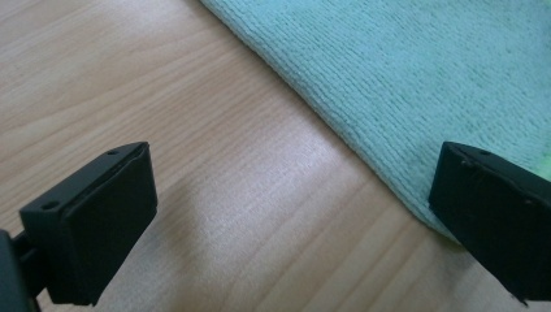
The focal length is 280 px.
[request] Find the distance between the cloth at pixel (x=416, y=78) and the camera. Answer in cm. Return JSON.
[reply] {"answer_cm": 10.5}
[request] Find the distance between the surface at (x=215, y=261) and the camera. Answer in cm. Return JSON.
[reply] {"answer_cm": 9.5}
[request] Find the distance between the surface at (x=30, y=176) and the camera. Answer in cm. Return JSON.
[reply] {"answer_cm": 10.9}
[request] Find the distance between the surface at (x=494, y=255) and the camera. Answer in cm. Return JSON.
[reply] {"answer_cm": 6.7}
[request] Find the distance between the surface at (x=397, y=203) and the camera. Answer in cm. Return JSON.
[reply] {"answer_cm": 9.8}
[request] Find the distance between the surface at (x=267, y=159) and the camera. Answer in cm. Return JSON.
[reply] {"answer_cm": 10.9}
